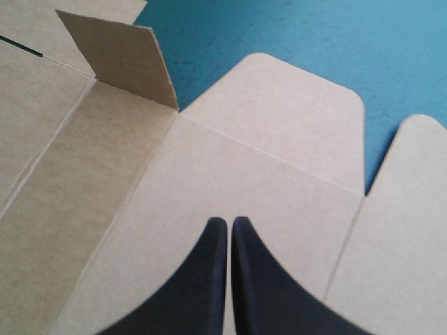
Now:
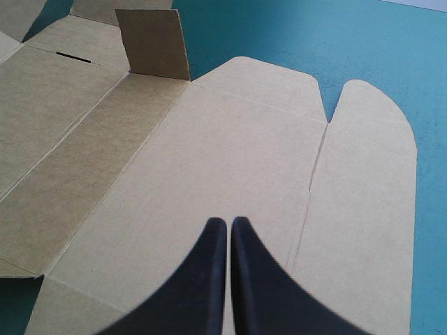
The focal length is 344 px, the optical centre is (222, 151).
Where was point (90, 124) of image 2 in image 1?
[42, 180]
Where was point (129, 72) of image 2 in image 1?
[96, 80]
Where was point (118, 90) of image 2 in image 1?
[80, 115]
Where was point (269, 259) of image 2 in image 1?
on the gripper
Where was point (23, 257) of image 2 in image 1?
out of view
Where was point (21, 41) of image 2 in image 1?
out of view
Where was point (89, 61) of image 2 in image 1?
[41, 55]
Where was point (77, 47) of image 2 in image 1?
[25, 23]
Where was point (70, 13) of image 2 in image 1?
out of view
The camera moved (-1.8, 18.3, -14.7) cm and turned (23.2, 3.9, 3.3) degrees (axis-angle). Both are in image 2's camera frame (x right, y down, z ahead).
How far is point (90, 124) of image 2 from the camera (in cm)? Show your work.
Same point in image 1: (42, 180)
Lens distortion: small
Without the rotation = (42, 180) rotated by (-23.2, -3.9, -3.3) degrees = (-11, 353)
Shift in y = 353 - 124 = 229 px
Pixels from centre = 353 - 151 = 202 px
Depth = (focal length * move down - pixels from centre * move ahead) / shift = (344 * 18.3 - 202 * (-14.7)) / 229 = (6295.2 - (-2969.4)) / 229 = 9264.6 / 229 = 40.5 cm
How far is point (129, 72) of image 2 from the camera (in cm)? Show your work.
Same point in image 1: (96, 80)
Lens distortion: small
Without the rotation = (96, 80) rotated by (-23.2, -3.9, -3.3) degrees = (68, 230)
Shift in y = 230 - 72 = 158 px
Pixels from centre = 230 - 151 = 79 px
Depth = (focal length * move down - pixels from centre * move ahead) / shift = (344 * 18.3 - 79 * (-14.7)) / 158 = (6295.2 - (-1161.3)) / 158 = 7456.5 / 158 = 47.2 cm
